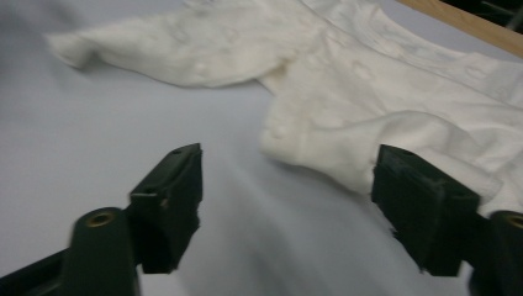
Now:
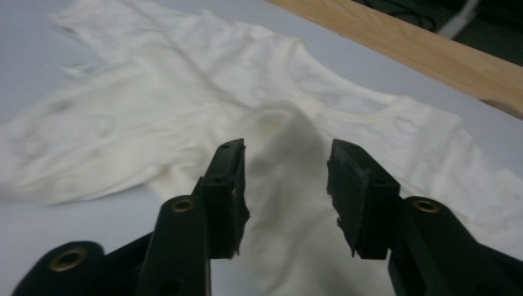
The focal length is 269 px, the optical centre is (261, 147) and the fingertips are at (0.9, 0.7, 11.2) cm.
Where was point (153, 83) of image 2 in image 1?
[267, 13]
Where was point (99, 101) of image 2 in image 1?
[227, 17]
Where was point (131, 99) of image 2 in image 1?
[250, 20]
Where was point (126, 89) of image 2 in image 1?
[245, 14]
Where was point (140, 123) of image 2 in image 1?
[258, 37]
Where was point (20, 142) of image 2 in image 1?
[173, 30]
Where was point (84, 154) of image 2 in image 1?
[217, 50]
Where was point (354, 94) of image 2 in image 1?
[429, 48]
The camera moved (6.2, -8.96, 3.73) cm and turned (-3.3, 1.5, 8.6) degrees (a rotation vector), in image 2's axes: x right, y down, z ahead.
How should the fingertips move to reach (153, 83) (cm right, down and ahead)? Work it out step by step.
Match in image 1: (267, 13)
Lens distortion: small
With the camera's turn undone = (267, 13) rotated by (3.3, -1.5, -8.6) degrees = (238, -6)
Shift in y = -6 - 83 = -89 px
Pixels from centre = -6 - 147 = -153 px
Depth = (focal length * move down - pixels from centre * move ahead) / shift = (269 * (-8.96) - (-153) * 3.73) / (-89) = (-2410.24 - (-570.69)) / (-89) = -1839.55 / (-89) = 20.7 cm
Right of the camera = (x - centre x) * depth / focal length = (153 - 261) * 20.7 / 269 = -8.3 cm
Down from the camera = (y - centre y) * depth / focal length = (83 - 147) * 20.7 / 269 = -4.9 cm
Offset = (right, down, depth) - fingertips = (-8.3, -4.9, 20.7) - (0.9, 0.7, 11.2) = (-9.2, -5.6, 9.5) cm
Between the fingers? no
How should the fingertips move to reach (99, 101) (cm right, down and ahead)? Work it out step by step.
Match in image 1: (227, 17)
Lens distortion: small
With the camera's turn undone = (227, 17) rotated by (3.3, -1.5, -8.6) degrees = (198, 4)
Shift in x = 198 - 99 = 99 px
Pixels from centre = 198 - 261 = -63 px
Depth = (focal length * move right - pixels from centre * move ahead) / shift = (269 * 6.2 - (-63) * 3.73) / 99 = (1667.8 - (-234.99)) / 99 = 1902.79 / 99 = 19.2 cm
Right of the camera = (x - centre x) * depth / focal length = (99 - 261) * 19.2 / 269 = -11.6 cm
Down from the camera = (y - centre y) * depth / focal length = (101 - 147) * 19.2 / 269 = -3.3 cm
Offset = (right, down, depth) - fingertips = (-11.6, -3.3, 19.2) - (0.9, 0.7, 11.2) = (-12.5, -4.0, 8.0) cm
Between the fingers? no
